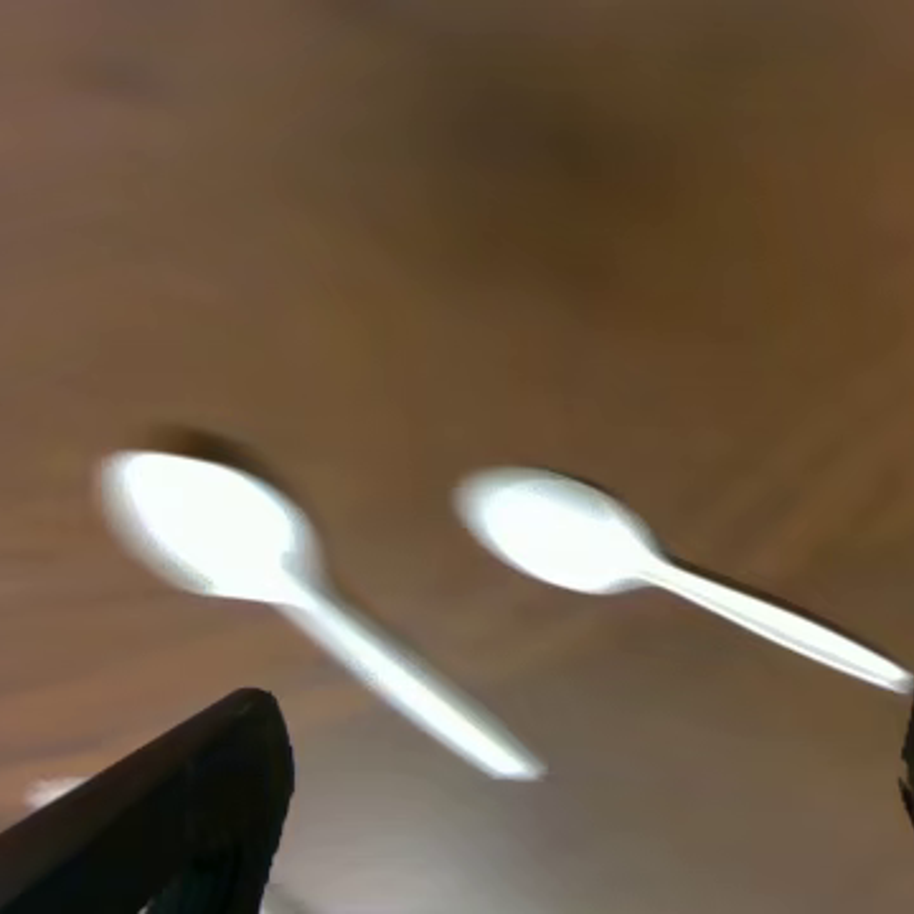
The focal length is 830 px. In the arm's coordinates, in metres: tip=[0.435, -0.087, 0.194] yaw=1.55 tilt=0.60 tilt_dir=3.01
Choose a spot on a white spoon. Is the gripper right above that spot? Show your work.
White spoon: at (547, 521)
Where the gripper would land: (539, 643)
Error right in the image ≈ 0.002 m
Error up in the image ≈ 0.043 m
Image right, in the arm's axes = (cos(yaw), sin(yaw)) = (cos(1.55), sin(1.55)) = (0.021, 1.000)
Image up, in the arm's axes = (-sin(yaw), cos(yaw)) = (-1.000, 0.021)
Move = error right × image right + error up × image up = 0.002 × (0.021, 1.000) + 0.043 × (-1.000, 0.021) = (-0.043, 0.003) m
Goal = tip + move = (0.435, -0.087) + (-0.043, 0.003) = (0.392, -0.084) m
Length of the move = √((-0.043)² + 0.003²) = 0.043 m
Lined up (within 0.02 m)? 0.043 ≥ 0.02, so no
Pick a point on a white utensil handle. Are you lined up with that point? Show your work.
White utensil handle: at (377, 658)
Where the gripper would land: (539, 643)
Error right in the image ≈ -0.057 m
Error up in the image ≈ -0.006 m
Image right, in the arm's axes = (cos(yaw), sin(yaw)) = (cos(1.55), sin(1.55)) = (0.021, 1.000)
Image up, in the arm's axes = (-sin(yaw), cos(yaw)) = (-1.000, 0.021)
Move = error right × image right + error up × image up = -0.057 × (0.021, 1.000) + (-0.006) × (-1.000, 0.021) = (0.005, -0.057) m
Goal = tip + move = (0.435, -0.087) + (0.005, -0.057) = (0.440, -0.144) m
Length of the move = √(0.005² + (-0.057)²) = 0.057 m
Lined up (within 0.02 m)? 0.057 ≥ 0.02, so no
